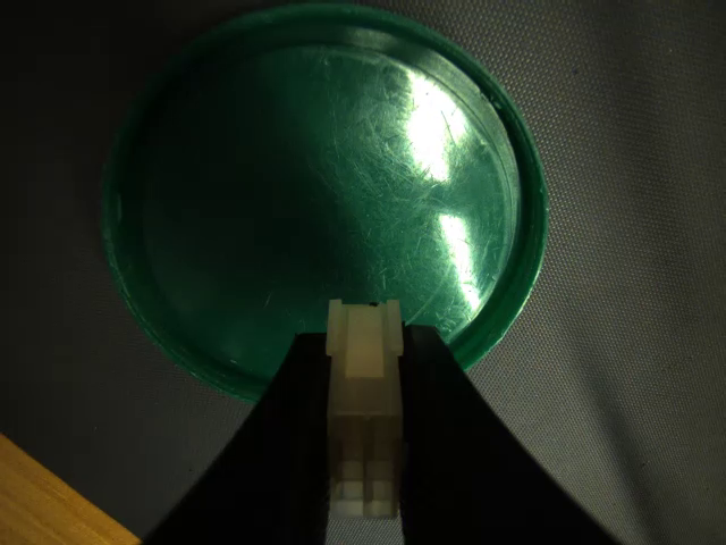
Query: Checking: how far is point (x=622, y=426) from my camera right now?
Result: 183 mm
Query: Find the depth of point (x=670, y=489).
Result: 193 mm
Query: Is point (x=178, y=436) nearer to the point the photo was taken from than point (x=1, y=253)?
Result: no
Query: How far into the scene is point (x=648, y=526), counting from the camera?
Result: 202 mm
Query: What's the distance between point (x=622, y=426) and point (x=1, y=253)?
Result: 161 mm
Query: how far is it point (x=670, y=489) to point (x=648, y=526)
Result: 16 mm
